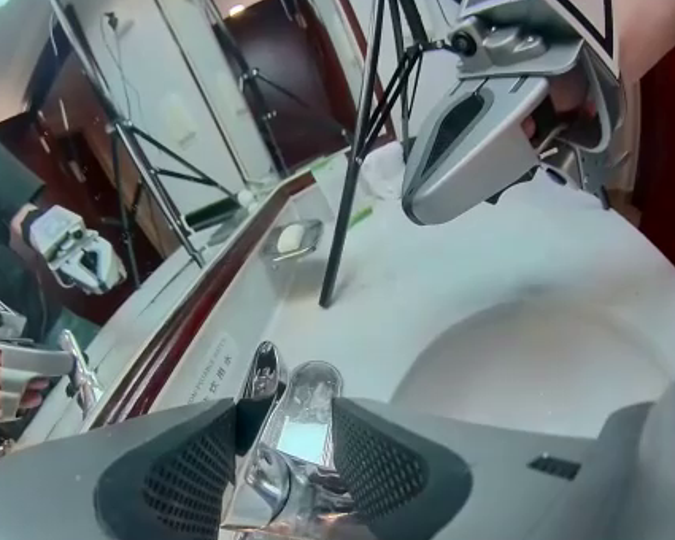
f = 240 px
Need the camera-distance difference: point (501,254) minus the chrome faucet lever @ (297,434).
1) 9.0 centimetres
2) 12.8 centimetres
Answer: 2) 12.8 centimetres
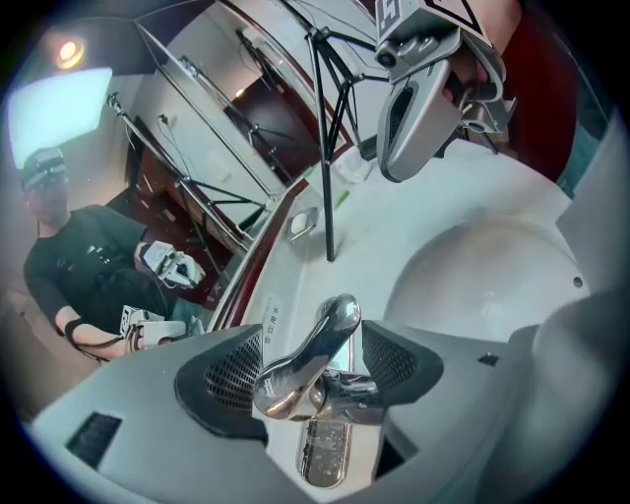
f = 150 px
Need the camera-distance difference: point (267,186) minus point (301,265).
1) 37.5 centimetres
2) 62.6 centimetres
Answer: 1) 37.5 centimetres
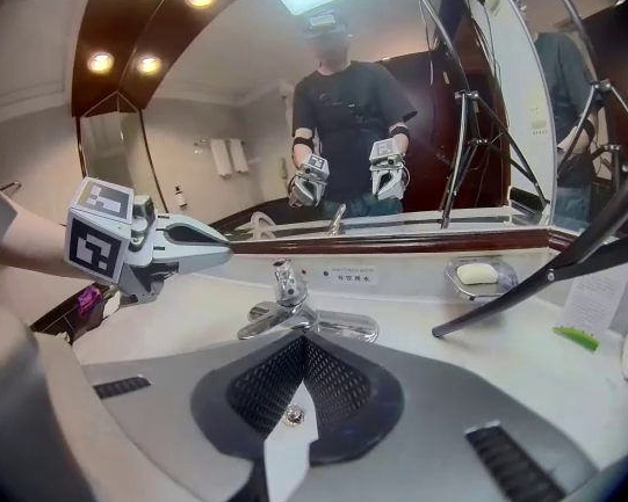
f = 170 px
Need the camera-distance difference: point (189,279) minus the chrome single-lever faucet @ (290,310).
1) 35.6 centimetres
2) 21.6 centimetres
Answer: 1) 35.6 centimetres
